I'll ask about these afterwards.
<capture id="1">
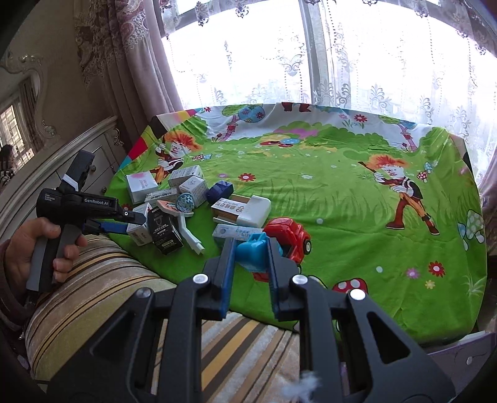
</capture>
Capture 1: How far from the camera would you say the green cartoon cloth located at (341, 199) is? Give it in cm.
31.1
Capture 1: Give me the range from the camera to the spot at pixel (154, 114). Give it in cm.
63.9
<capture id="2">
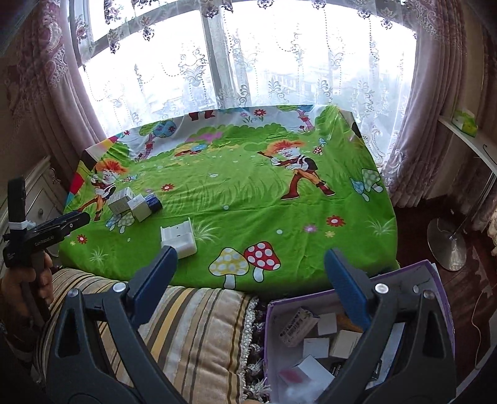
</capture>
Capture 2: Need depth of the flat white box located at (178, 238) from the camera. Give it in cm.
31.1
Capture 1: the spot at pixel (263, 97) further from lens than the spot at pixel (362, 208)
yes
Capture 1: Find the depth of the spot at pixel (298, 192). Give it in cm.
34.3
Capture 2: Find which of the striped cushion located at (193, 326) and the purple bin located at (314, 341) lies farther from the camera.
purple bin
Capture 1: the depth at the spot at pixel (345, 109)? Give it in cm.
55.2
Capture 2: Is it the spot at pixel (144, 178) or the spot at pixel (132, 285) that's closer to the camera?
spot at pixel (132, 285)
